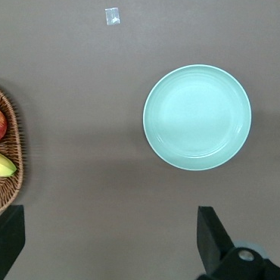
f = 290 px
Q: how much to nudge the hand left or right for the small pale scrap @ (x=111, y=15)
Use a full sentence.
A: Seen from the wrist camera, the small pale scrap @ (x=111, y=15) is offset from the fingertips by 2.5cm left.
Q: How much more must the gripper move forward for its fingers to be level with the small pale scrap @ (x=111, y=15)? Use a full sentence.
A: In the pointing direction, the distance still to close between the jaws and the small pale scrap @ (x=111, y=15) is 39.8cm.
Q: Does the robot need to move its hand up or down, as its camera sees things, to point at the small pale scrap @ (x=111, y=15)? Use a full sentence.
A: In the camera picture, the jaws need to travel toward the small pale scrap @ (x=111, y=15) by going up.
